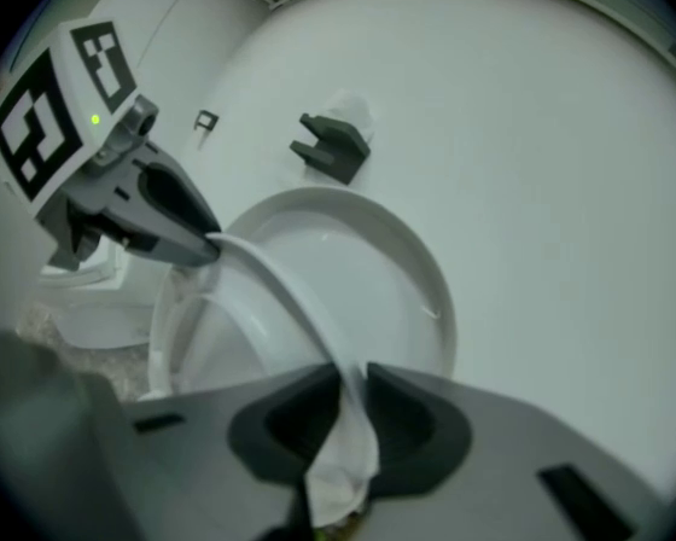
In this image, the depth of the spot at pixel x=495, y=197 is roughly 25.6 cm.
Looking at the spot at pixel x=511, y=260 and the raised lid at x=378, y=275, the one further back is the spot at pixel x=511, y=260.
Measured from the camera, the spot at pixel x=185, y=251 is 11.6 cm away.
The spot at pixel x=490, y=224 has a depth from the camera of 26.3 cm.
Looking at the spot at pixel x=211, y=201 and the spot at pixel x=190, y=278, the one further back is the spot at pixel x=211, y=201.
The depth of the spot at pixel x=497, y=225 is 25.6 cm.
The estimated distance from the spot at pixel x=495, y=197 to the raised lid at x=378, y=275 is 29.3 cm.
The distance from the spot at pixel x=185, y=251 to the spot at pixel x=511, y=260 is 44.4 cm.
